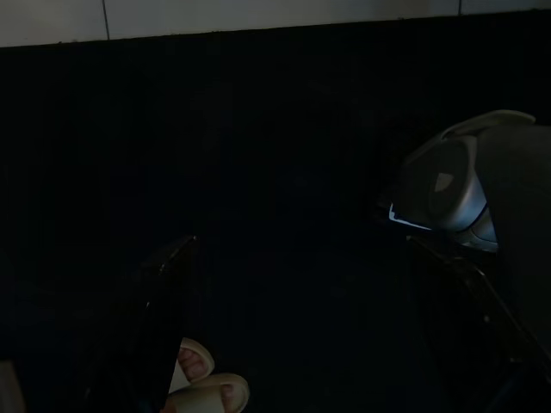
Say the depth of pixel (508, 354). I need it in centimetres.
around 6cm

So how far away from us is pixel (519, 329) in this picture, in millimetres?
around 66mm

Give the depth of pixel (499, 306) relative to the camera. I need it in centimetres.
around 7cm

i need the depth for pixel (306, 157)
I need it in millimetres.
around 521mm

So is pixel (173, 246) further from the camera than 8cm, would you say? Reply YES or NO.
YES

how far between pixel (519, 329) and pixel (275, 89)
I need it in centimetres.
around 48cm

